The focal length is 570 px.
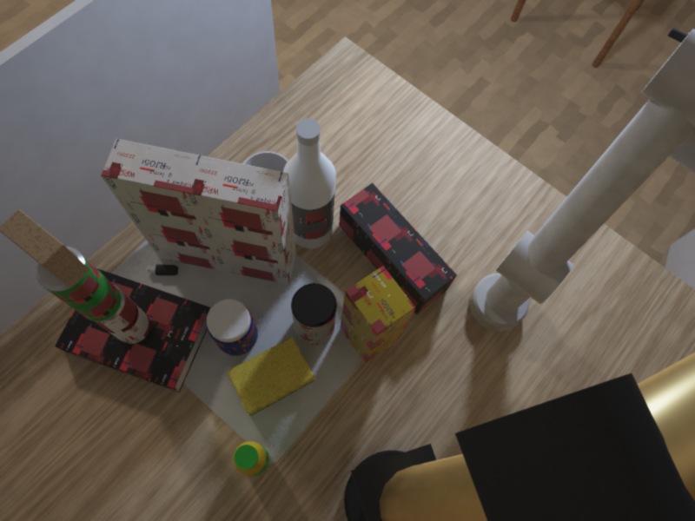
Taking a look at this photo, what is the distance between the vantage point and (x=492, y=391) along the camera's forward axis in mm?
904

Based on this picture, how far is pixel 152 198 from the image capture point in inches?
28.89

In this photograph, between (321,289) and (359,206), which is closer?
(321,289)

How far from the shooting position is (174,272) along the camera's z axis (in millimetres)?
937

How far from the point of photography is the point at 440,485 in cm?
44.3

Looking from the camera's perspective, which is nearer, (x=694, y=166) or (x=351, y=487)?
(x=694, y=166)

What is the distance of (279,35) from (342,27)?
258 mm

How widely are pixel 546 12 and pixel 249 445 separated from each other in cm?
228.3

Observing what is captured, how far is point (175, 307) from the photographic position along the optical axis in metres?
0.89

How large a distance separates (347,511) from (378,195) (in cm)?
48.1

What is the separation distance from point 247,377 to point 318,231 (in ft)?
0.83

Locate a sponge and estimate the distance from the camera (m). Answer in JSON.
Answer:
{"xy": [270, 376], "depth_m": 0.865}

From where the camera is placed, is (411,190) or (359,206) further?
(411,190)

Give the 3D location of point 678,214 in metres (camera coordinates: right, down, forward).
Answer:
(1.195, -0.165, 2.059)

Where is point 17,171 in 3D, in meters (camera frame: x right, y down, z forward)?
(-0.586, -0.158, 1.011)

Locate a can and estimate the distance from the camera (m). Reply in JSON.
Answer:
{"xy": [84, 292], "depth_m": 0.651}

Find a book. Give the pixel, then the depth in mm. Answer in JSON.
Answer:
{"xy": [156, 350], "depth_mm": 866}

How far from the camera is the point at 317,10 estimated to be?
2.33 metres

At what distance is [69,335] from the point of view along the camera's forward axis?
868mm

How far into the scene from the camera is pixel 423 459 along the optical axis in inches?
26.25
